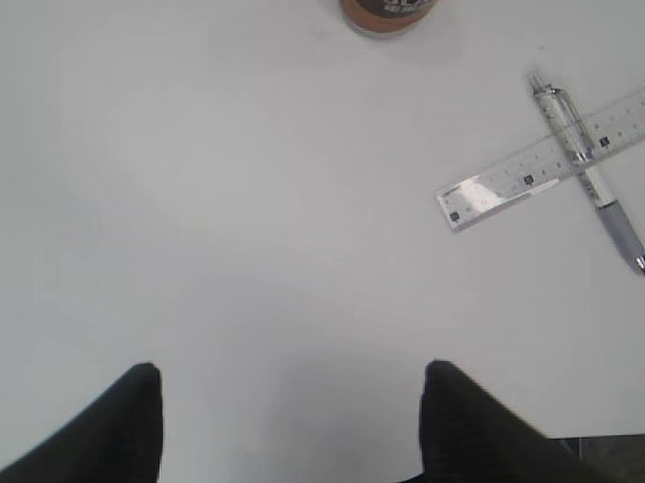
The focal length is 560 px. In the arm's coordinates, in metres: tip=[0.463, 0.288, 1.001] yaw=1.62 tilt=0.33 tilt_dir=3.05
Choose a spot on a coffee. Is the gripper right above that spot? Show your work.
Coffee: pixel (377, 17)
Where the gripper would land: (269, 290)
Offset right in the picture: about 0.060 m
Offset up in the picture: about 0.157 m
Picture right, in the arm's axes = (cos(yaw), sin(yaw)) = (cos(1.62), sin(1.62)) = (-0.049, 0.999)
Picture up, in the arm's axes = (-sin(yaw), cos(yaw)) = (-0.999, -0.049)
Move = offset right * picture right + offset up * picture up = 0.060 * (-0.049, 0.999) + 0.157 * (-0.999, -0.049) = (-0.160, 0.052) m
Target = tip + move = (0.463, 0.288) + (-0.160, 0.052) = (0.303, 0.340) m
Distance to move = sqrt((-0.160)^2 + 0.052^2) = 0.168 m
Lined up (within 0.02 m)? 0.168 >= 0.02, so no
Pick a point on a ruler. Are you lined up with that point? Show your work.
Ruler: pixel (537, 168)
Where the gripper would land: (269, 290)
Offset right in the picture: about 0.167 m
Offset up in the picture: about 0.078 m
Picture right, in the arm's axes = (cos(yaw), sin(yaw)) = (cos(1.62), sin(1.62)) = (-0.049, 0.999)
Picture up, in the arm's axes = (-sin(yaw), cos(yaw)) = (-0.999, -0.049)
Move = offset right * picture right + offset up * picture up = 0.167 * (-0.049, 0.999) + 0.078 * (-0.999, -0.049) = (-0.086, 0.163) m
Target = tip + move = (0.463, 0.288) + (-0.086, 0.163) = (0.377, 0.451) m
Distance to move = sqrt((-0.086)^2 + 0.163^2) = 0.184 m
Lined up (within 0.02 m)? 0.184 >= 0.02, so no
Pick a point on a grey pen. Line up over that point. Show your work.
Grey pen: pixel (557, 107)
Where the gripper would land: (269, 290)
Offset right in the picture: about 0.177 m
Offset up in the picture: about 0.114 m
Picture right, in the arm's axes = (cos(yaw), sin(yaw)) = (cos(1.62), sin(1.62)) = (-0.049, 0.999)
Picture up, in the arm's axes = (-sin(yaw), cos(yaw)) = (-0.999, -0.049)
Move = offset right * picture right + offset up * picture up = 0.177 * (-0.049, 0.999) + 0.114 * (-0.999, -0.049) = (-0.123, 0.171) m
Target = tip + move = (0.463, 0.288) + (-0.123, 0.171) = (0.340, 0.459) m
Distance to move = sqrt((-0.123)^2 + 0.171^2) = 0.211 m
Lined up already (within 0.02 m)? 0.211 >= 0.02, so no
